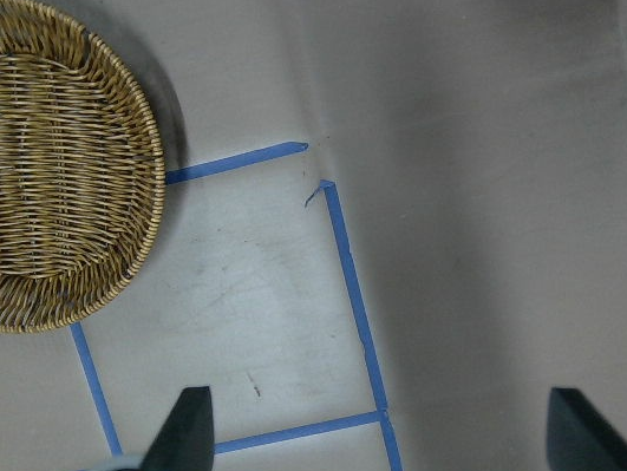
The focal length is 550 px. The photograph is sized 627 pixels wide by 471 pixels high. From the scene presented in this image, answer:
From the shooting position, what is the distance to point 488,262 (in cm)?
43.6

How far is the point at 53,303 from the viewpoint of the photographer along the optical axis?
1.444 ft

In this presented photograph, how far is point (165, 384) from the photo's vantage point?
18.71 inches

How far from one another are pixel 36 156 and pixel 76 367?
180 mm

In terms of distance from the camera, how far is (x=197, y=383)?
47.2 centimetres

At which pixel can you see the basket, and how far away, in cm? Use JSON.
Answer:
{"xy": [60, 175], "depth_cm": 43.7}

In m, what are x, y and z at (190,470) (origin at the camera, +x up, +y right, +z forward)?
(-0.050, -0.026, 0.119)

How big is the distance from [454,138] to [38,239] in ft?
1.107

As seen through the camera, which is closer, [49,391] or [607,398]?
[607,398]

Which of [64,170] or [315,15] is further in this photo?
[64,170]

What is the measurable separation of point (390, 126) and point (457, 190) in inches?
2.84

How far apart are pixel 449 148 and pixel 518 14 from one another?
4.25 inches

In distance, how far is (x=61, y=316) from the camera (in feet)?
1.403

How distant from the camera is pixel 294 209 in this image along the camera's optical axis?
43.8 centimetres

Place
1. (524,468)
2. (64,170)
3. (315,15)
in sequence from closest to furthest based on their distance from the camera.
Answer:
(315,15) < (64,170) < (524,468)

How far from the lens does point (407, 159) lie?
0.424 metres

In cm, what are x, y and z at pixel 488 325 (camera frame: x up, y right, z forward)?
(-7.3, 14.2, 44.6)

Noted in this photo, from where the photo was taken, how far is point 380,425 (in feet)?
1.538
